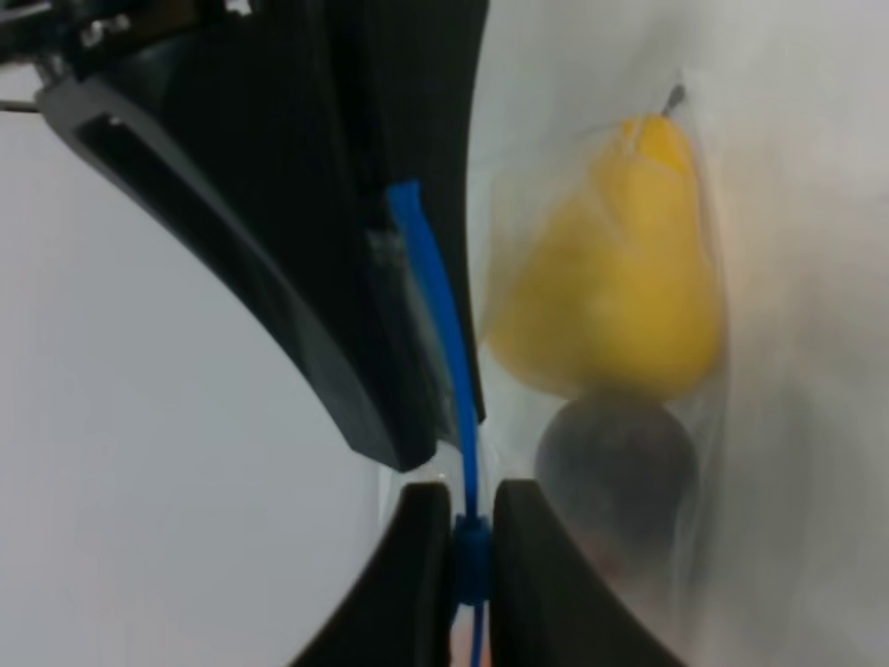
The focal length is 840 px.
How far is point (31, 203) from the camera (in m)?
0.452
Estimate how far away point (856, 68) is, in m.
0.216
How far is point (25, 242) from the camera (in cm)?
45.3
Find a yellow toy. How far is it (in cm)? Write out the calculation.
Location: (613, 305)
Opposite edges: (573, 395), (695, 173)
Span in the image = sqrt((695 - 573)**2 + (395 - 173)**2) = 253 px
Real span ~ 7.2 cm
Distance = focal length * real span / span in the image = 840 * 7.2 / 253 = 23.9 cm
